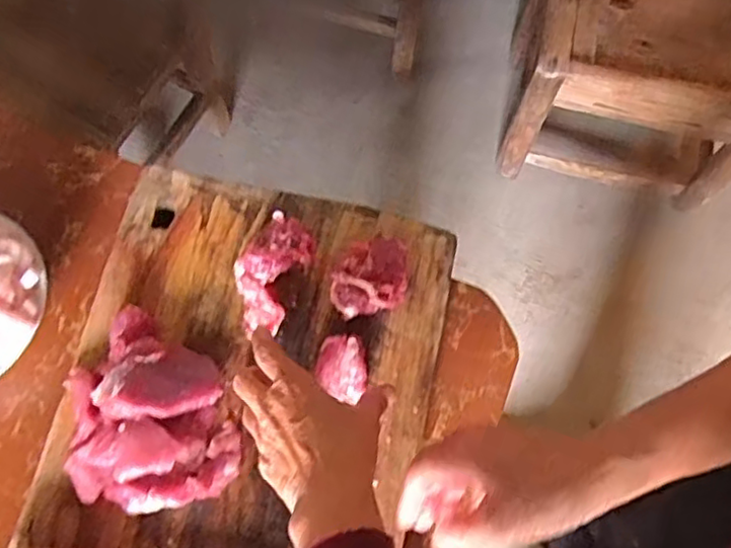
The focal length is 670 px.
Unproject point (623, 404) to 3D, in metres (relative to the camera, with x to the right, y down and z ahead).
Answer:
(0.449, 0.228, 1.167)

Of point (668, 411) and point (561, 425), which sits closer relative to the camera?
point (668, 411)

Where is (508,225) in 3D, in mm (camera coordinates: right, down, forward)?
(280, -95, 1317)

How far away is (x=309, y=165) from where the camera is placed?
1336 mm

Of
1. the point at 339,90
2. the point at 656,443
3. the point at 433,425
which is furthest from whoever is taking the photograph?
the point at 339,90

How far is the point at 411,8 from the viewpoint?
1143mm

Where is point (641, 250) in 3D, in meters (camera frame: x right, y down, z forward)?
(0.509, -0.043, 1.238)

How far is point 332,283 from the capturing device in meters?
0.541

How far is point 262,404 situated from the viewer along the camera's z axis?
0.423 metres

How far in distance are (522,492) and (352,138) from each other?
1.052m

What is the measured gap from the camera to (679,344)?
1.201 m

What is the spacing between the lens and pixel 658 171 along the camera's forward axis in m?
1.276

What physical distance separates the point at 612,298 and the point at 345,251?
0.807 metres

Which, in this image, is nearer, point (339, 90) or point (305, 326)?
point (305, 326)

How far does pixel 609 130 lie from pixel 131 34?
0.849m

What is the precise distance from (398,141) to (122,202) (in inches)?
32.03

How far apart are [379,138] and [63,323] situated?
881 mm

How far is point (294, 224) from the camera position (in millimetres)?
532

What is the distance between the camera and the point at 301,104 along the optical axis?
4.305 feet

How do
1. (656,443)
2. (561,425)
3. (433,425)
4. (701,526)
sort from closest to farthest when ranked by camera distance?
(656,443) < (701,526) < (433,425) < (561,425)

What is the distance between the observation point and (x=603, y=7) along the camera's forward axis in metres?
1.009

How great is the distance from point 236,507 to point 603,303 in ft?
2.942

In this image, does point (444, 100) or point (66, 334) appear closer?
point (66, 334)
